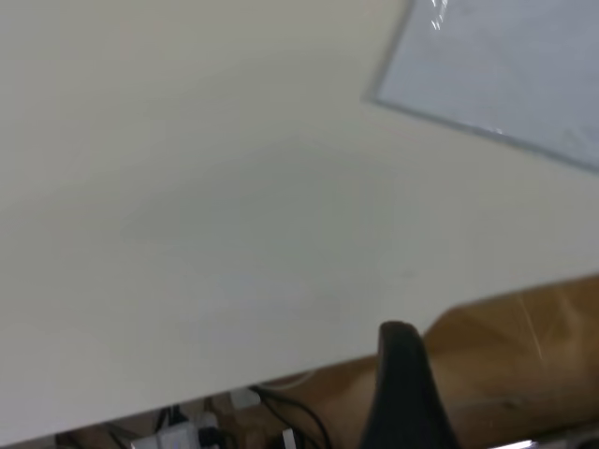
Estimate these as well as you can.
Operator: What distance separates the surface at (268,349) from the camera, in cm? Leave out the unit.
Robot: 49.2
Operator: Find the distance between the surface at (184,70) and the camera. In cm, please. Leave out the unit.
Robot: 57.1
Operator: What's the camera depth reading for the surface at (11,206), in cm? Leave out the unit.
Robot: 54.4
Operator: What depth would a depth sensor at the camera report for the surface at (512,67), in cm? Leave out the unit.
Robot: 54.2
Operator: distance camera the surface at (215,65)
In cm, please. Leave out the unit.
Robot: 57.1
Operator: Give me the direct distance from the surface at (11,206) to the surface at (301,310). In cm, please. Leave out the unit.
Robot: 29.1
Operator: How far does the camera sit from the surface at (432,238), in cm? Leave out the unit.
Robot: 51.0
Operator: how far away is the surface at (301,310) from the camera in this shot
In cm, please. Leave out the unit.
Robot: 49.9
